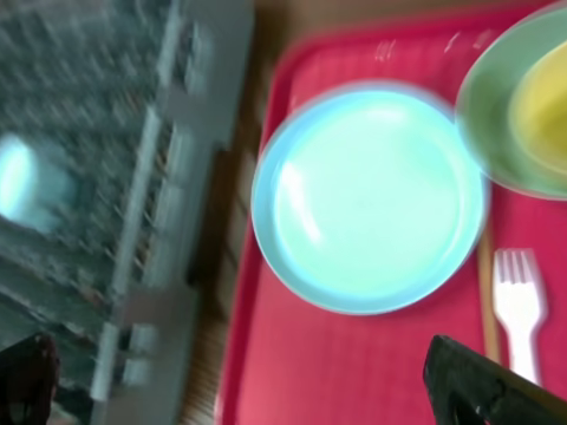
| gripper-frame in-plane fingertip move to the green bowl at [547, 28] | Right 19 cm / up 8 cm. |
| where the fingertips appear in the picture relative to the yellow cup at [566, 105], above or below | Below. |
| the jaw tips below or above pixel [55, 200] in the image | Below. |
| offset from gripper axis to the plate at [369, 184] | Right 11 cm / down 4 cm. |
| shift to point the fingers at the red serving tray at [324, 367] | Right 7 cm / down 18 cm. |
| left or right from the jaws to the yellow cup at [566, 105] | Right. |
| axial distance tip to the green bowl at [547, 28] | 19 cm. |
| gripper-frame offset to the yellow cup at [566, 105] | Right 17 cm / up 4 cm / forward 14 cm. |
